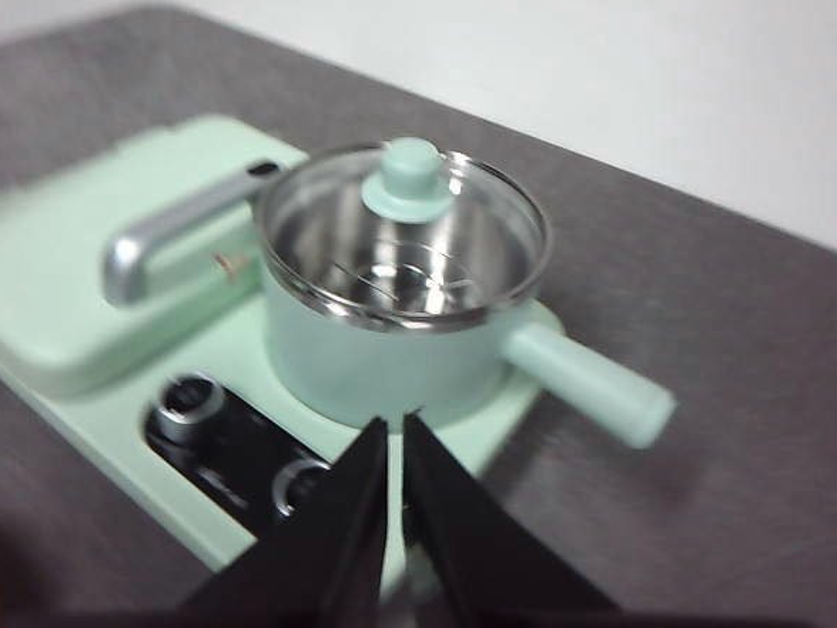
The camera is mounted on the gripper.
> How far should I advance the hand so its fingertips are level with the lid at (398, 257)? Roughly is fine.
Close to 28 centimetres.
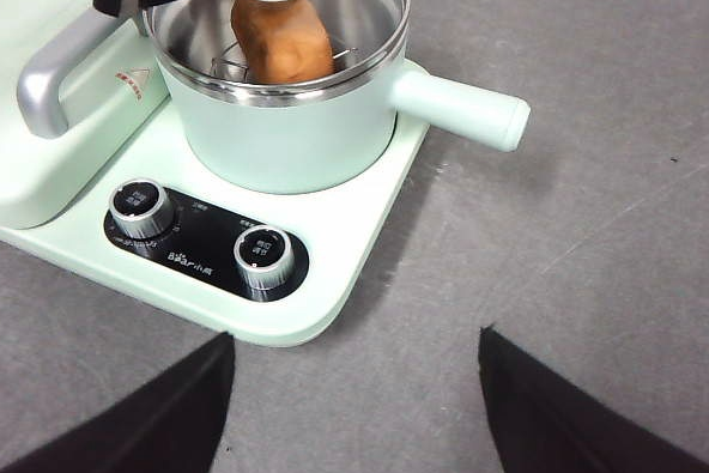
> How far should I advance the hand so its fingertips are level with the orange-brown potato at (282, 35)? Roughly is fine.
Close to 24 centimetres.
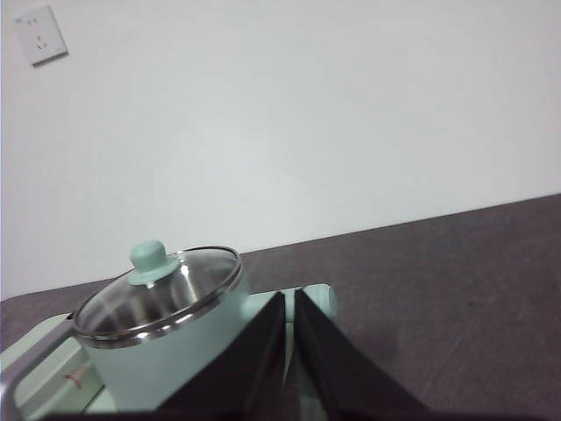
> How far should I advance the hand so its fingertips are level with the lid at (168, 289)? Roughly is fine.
Close to 20 centimetres.
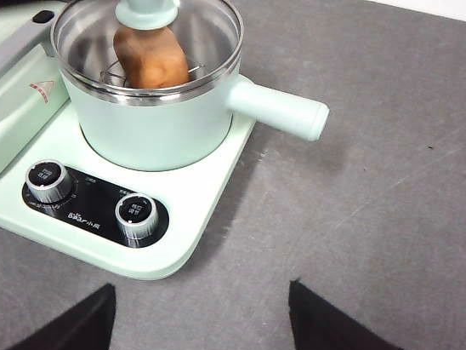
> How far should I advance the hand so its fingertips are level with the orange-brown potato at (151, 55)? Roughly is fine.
Close to 23 centimetres.
